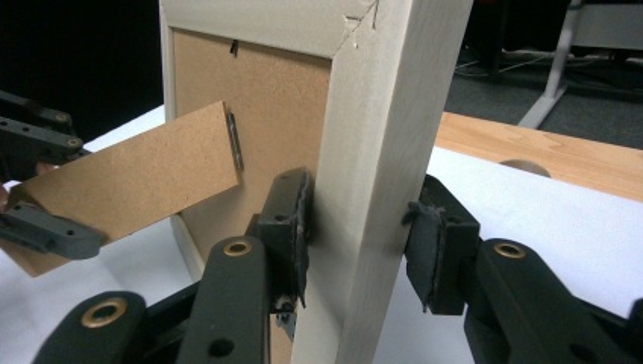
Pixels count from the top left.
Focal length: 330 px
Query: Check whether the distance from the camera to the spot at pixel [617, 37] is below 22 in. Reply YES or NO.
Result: NO.
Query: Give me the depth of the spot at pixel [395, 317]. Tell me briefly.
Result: Somewhere near 8.5 in.
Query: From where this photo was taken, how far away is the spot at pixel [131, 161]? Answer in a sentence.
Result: It's about 7.6 in away.
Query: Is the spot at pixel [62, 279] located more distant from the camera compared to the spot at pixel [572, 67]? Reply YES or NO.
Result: NO.
